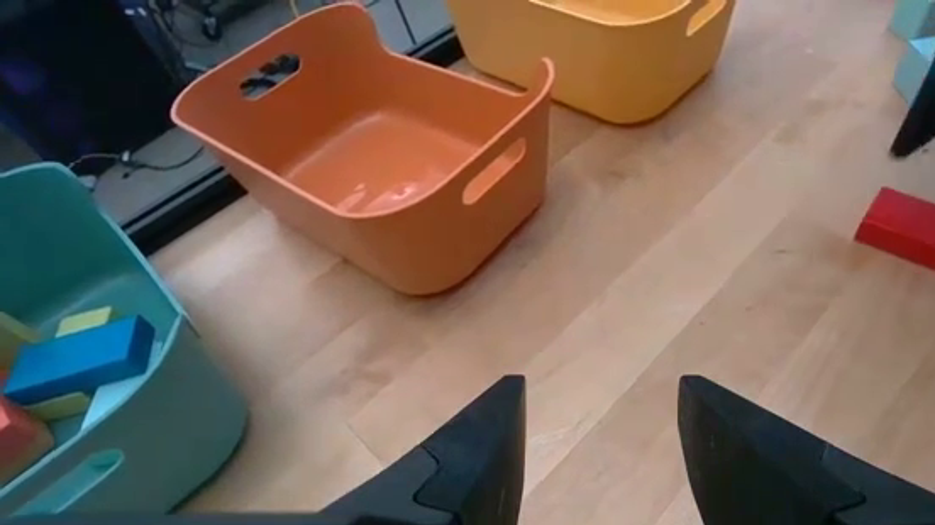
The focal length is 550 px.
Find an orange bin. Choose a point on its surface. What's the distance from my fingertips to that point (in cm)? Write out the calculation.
Where the fingertips would meet: pixel (597, 405), depth ≈ 11.0 cm
Orange bin: pixel (378, 146), depth ≈ 39.2 cm
Forward = object depth - fingertip depth = 39.2 - 11.0 = 28.2 cm
Right of the fingertips ≈ -13.1 cm
Down from the fingertips ≈ -13.6 cm
Straight-line distance = √(forward² + right² + down²) = √(28.2² + (-13.1)² + (-13.6)²) = 33.9 cm
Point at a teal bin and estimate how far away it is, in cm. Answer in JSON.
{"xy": [141, 449], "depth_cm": 21.1}
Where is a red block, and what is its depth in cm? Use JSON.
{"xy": [908, 227], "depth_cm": 27.6}
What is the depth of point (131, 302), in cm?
33.1
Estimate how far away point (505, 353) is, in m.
0.28
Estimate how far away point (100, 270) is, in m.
0.34
